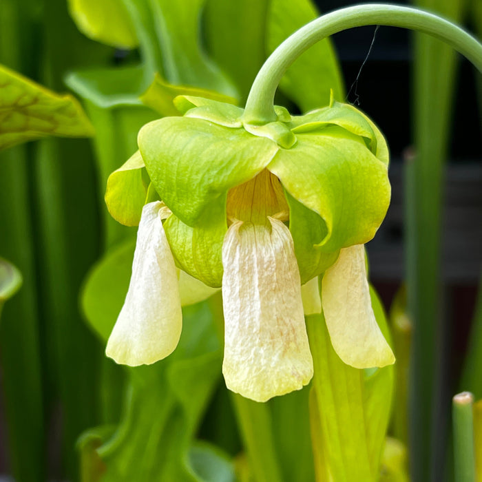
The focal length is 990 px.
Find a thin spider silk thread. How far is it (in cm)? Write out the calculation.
Pixel: (359, 73)
Edge pixels: (350, 103), (377, 25)
Apparent size = sqrt((377 - 350)^2 + (103 - 25)^2) = 83 px
Physical size ≈ 1.9 cm
Distance = focal length * physical size / apparent size = 990 * 1.9 / 83 = 22.7 cm
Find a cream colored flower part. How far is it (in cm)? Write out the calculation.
Pixel: (264, 312)
Edge pixels: (255, 224), (269, 398)
Apparent size = sqrt((269 - 255)^2 + (398 - 224)^2) = 175 px
Physical size ≈ 3.1 cm
Distance = focal length * physical size / apparent size = 990 * 3.1 / 175 = 17.5 cm
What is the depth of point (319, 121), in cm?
18.5
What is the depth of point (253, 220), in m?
0.19
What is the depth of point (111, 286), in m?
0.28
